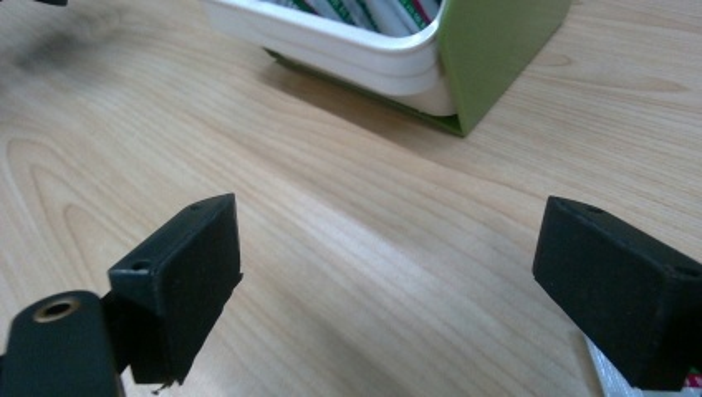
Query: Give an estimate of the distance between the surface at (224, 47) and the surface at (227, 316). Give it in m. Number only.
Result: 0.198
Query: what depth is the surface at (227, 316) at
Give it in m. Number only.
Result: 0.132
Query: Relative to the camera, is the surface at (432, 186) nearer than the surface at (424, 330)?
Result: No
Query: If you measured from the camera, would the surface at (224, 47) or the surface at (608, 63) be closer?
Result: surface at (608, 63)
Query: How far back from the lens is the surface at (163, 172) in m? Number only.
Result: 0.184
Query: Say whether the surface at (573, 159) is located less than 0.2 m from the camera that shot this.
Result: Yes
Query: how far between the surface at (163, 172) and the surface at (432, 186)
Give it in m. Number only.
Result: 0.135
Query: Report the point-to-point distance between the surface at (424, 330) and the surface at (573, 159). Give it in m. Number only.
Result: 0.099
